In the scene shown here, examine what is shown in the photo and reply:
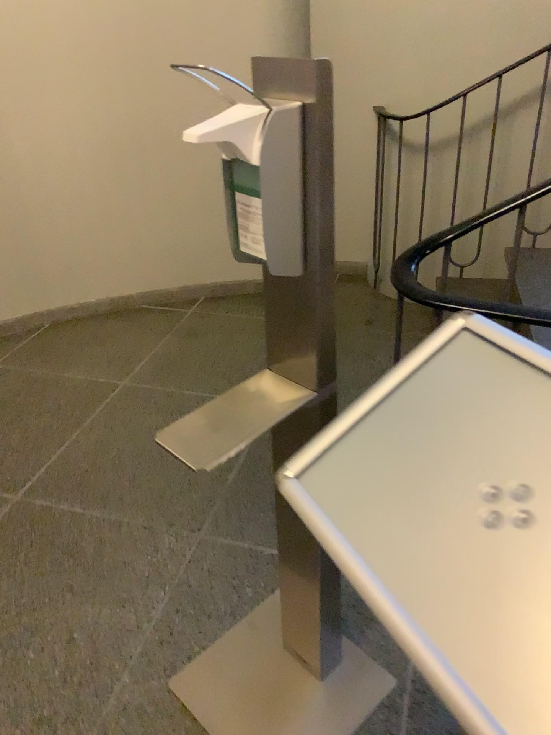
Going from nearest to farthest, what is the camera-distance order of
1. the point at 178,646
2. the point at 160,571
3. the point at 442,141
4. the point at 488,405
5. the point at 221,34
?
the point at 488,405
the point at 178,646
the point at 160,571
the point at 221,34
the point at 442,141

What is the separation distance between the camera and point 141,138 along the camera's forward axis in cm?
294

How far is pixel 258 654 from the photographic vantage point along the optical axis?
153cm

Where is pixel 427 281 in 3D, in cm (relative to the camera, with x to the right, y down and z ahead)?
(82, -42, 324)

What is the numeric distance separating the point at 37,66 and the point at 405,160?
1810 millimetres

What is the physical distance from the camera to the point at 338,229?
3.56 m

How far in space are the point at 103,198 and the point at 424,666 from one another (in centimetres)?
288

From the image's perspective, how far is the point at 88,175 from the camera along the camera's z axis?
2.95 m

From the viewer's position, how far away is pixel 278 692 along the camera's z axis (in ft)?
4.74

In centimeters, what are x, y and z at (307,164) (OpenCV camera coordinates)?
(5, -28, 86)

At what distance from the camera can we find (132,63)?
277cm

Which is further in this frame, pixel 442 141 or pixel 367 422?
pixel 442 141

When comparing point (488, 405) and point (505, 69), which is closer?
point (488, 405)

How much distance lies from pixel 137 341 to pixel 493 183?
1.96 metres

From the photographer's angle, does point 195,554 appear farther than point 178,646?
Yes

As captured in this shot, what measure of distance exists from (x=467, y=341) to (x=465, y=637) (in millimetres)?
341

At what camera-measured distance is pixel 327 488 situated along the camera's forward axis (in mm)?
696

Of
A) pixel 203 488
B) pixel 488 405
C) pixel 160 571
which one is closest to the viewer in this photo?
pixel 488 405

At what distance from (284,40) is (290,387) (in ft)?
8.06

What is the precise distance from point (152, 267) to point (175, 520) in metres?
1.70

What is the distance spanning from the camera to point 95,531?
75.5 inches

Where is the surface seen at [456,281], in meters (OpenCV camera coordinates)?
(0.95, -0.41, 3.17)

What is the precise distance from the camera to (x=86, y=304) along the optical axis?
10.7 ft
